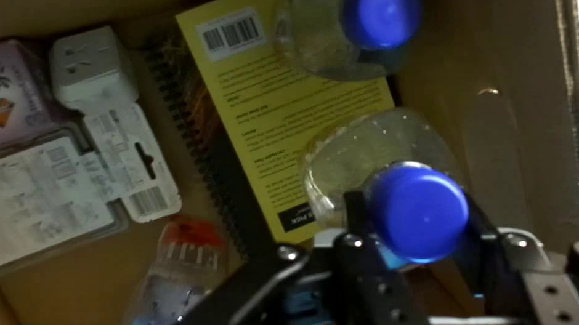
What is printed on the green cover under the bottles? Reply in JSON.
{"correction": "The cover is yellow, not green", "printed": "a barcode and dark text"}
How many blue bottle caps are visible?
Two blue caps.
narrower than 5 cm, the blue cap seen at (418, 213)? Format: JSON
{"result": true}
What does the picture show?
A robot gripper is over a box holding clear bottles, a yellow book or notebook, and some packaged items.
